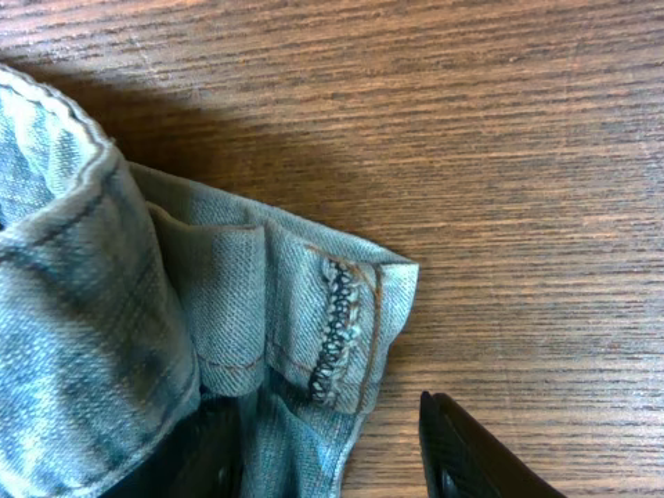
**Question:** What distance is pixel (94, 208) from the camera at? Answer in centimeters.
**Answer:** approx. 7.6 cm

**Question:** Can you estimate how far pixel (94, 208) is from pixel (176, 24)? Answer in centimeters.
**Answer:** approx. 4.7 cm

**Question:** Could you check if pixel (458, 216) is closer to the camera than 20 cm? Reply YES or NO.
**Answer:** YES

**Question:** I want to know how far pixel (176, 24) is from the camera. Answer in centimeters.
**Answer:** approx. 9.6 cm

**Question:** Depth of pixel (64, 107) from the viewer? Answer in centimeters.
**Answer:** approx. 9.2 cm

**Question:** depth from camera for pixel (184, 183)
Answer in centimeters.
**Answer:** approx. 9.9 cm

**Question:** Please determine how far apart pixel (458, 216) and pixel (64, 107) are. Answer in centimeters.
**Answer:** approx. 8.5 cm

